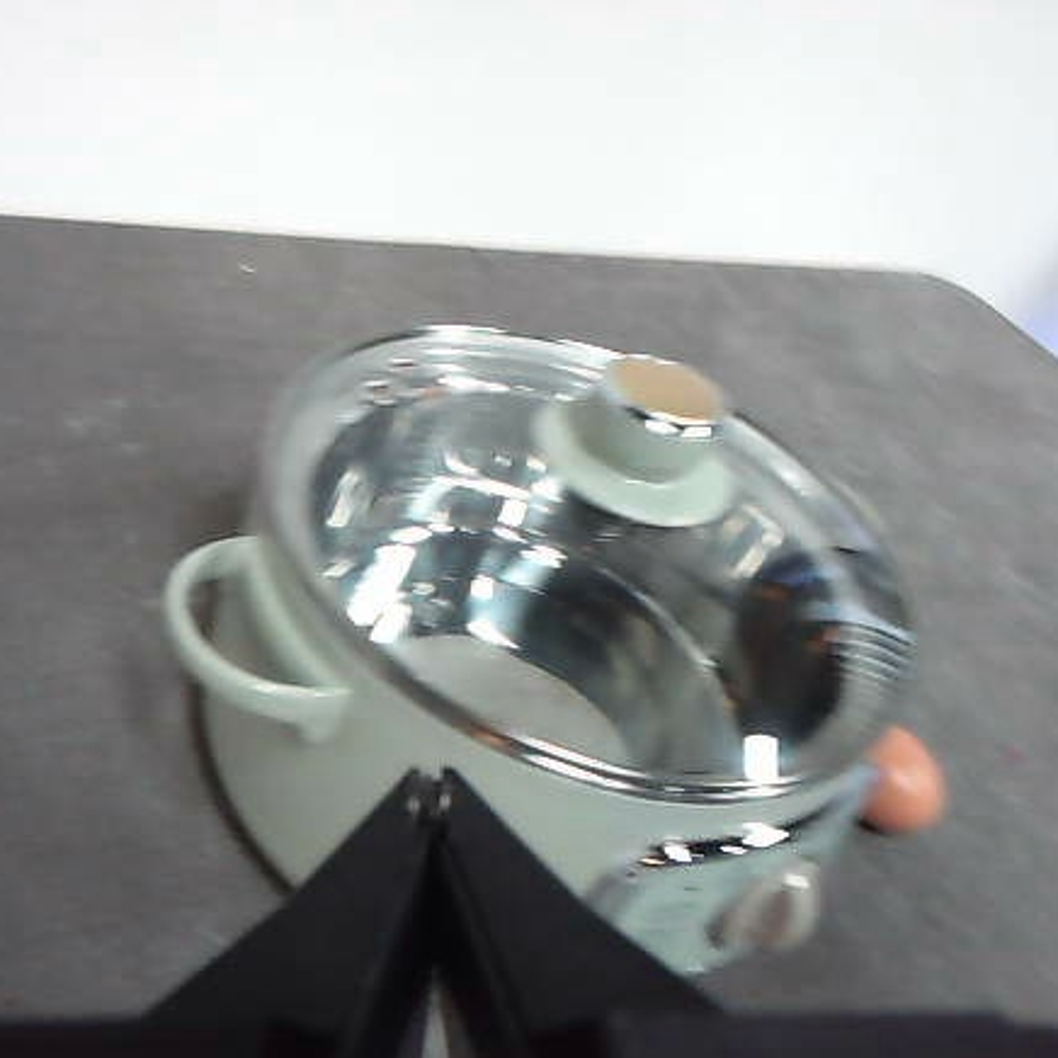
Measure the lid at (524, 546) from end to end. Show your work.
True size: about 23.6 cm
Endpoints: (265, 487), (911, 636)
Size in pixels = sqrt((911 - 265)^2 + (636 - 487)^2) = 663 px
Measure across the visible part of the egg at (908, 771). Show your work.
True size: about 4.4 cm
Endpoints: (901, 831), (913, 734)
Size in pixels = sqrt((913 - 901)^2 + (831 - 734)^2) = 98 px
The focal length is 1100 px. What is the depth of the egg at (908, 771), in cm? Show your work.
Depth = focal length * true size / size in pixels = 1100 * 4.4 / 98 = 49.4 cm
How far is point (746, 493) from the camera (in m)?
0.45
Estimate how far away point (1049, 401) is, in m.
0.94
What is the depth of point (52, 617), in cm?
47.2
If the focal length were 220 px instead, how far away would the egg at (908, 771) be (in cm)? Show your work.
Depth = focal length * true size / size in pixels = 220 * 4.4 / 98 = 9.9 cm
